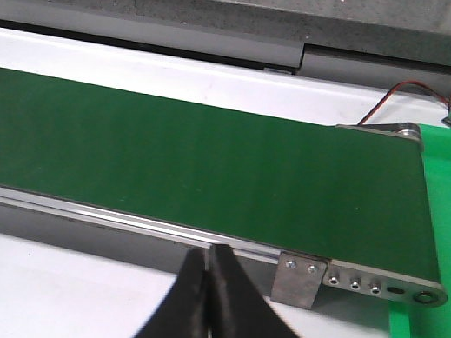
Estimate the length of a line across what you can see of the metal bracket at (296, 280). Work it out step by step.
True size ~ 3.3 cm
Opposite edges: (275, 275), (319, 286)
Apparent size = sqrt((319 - 275)**2 + (286 - 275)**2) = 45 px
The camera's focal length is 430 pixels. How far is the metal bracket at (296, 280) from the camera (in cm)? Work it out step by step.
Distance from the camera = focal length * true size / apparent size = 430 * 3.3 / 45 = 31.5 cm
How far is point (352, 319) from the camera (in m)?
0.35
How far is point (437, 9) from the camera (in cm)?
53.3
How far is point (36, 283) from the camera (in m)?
0.36
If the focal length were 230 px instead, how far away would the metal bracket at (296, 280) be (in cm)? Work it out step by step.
Distance from the camera = focal length * true size / apparent size = 230 * 3.3 / 45 = 16.9 cm
